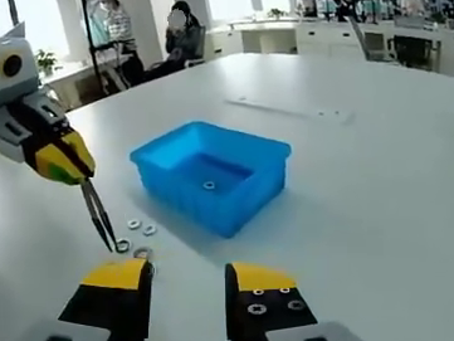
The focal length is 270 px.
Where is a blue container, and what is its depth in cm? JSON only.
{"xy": [215, 174], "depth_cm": 35.1}
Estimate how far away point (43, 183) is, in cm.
41.4
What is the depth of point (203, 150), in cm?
39.9
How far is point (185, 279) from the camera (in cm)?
20.9
